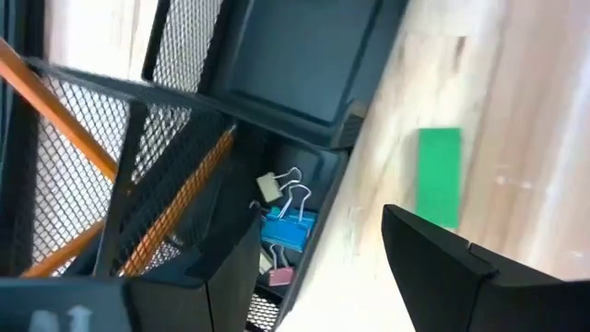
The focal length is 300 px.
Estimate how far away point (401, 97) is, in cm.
15.4
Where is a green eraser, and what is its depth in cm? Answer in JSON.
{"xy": [438, 175], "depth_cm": 14.6}
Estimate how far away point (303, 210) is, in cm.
17.3
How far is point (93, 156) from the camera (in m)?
0.125
